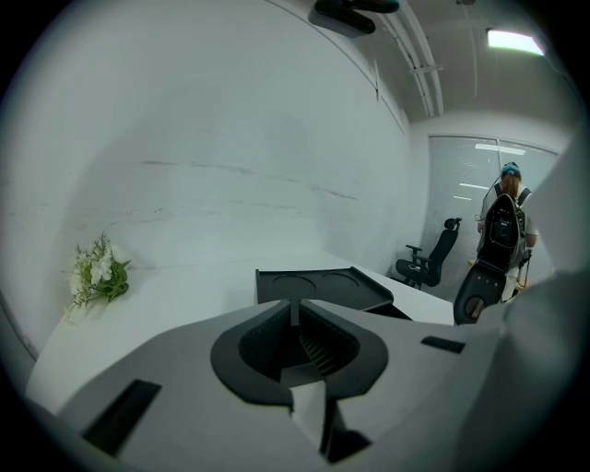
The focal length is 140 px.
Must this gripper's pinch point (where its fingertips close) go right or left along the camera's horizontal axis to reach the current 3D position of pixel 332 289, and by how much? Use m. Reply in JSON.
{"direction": "right", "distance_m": 0.059}

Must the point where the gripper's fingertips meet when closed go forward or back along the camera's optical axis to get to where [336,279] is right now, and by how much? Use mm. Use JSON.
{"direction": "forward", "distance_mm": 162}

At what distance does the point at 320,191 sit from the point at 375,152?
70.5cm

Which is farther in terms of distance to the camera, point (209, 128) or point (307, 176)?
point (307, 176)

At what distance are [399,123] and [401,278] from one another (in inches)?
85.71

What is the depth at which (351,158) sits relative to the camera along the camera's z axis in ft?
2.304

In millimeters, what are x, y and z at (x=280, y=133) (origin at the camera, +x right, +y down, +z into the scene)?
(-52, -361, 428)

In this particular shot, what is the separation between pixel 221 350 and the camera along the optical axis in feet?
0.152

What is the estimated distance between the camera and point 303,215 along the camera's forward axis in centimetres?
57.5

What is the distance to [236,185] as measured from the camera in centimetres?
38.7

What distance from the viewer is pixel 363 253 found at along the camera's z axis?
1.036 meters

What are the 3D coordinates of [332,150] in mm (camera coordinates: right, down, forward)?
(177, -404, 598)

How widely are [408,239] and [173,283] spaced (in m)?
2.626

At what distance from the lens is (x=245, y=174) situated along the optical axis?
396 millimetres

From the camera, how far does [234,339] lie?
0.180ft

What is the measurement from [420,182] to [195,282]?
2.733 m

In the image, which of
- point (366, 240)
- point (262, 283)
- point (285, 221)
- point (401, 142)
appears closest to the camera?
point (262, 283)

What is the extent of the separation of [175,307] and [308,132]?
695mm

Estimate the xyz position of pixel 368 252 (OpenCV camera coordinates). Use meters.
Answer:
(0.615, 0.146, 1.092)

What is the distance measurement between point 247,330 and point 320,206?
1.989ft

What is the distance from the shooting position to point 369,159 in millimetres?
829

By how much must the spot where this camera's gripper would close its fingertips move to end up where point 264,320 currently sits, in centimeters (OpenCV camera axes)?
(-2.7, -0.2, -3.5)

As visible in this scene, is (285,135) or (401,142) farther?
(401,142)

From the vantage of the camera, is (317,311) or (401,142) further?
(401,142)

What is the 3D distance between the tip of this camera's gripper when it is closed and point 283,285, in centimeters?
13.0

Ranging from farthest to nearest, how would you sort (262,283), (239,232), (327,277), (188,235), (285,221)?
1. (285,221)
2. (239,232)
3. (188,235)
4. (327,277)
5. (262,283)

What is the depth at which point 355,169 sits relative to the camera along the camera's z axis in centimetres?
74.2
